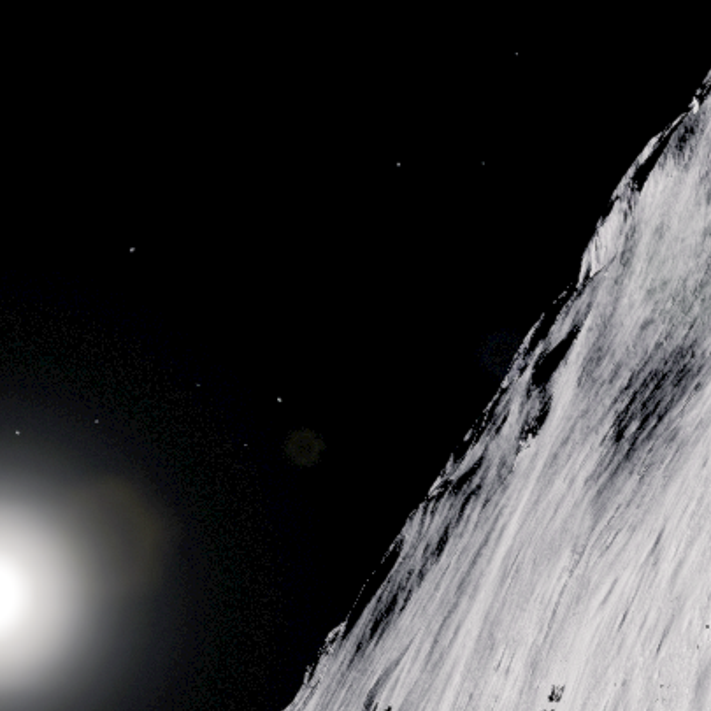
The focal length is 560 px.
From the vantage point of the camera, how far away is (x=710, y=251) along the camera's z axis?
2138 inches

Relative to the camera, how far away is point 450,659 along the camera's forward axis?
62.2 m

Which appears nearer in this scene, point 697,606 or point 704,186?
point 697,606

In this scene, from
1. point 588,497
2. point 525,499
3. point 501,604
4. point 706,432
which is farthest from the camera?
point 525,499

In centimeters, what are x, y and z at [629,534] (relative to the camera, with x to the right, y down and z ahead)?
(909, 595, 1746)

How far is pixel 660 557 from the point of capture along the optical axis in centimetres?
1173

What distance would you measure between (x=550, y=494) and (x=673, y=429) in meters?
25.2

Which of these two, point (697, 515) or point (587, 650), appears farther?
point (587, 650)

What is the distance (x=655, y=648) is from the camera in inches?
330

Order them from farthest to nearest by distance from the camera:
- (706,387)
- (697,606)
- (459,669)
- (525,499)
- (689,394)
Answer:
(525,499) > (459,669) > (689,394) > (706,387) > (697,606)

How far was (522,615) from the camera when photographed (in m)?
30.2

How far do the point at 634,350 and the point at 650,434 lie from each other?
37.5 metres

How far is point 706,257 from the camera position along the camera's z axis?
2140 inches

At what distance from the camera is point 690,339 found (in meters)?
37.8

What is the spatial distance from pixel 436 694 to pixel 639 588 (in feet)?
183

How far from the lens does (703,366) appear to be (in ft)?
92.7

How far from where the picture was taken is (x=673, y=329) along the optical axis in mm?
47110

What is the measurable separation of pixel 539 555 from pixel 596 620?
2115 centimetres

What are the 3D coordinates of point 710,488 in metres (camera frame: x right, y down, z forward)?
(7.38, 2.79, 10.95)

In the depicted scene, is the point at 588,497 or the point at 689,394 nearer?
the point at 689,394

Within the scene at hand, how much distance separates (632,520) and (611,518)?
395 centimetres

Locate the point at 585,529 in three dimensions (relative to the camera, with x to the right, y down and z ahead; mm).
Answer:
(11153, 8432, 25621)

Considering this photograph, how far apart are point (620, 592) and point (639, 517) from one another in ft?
15.6
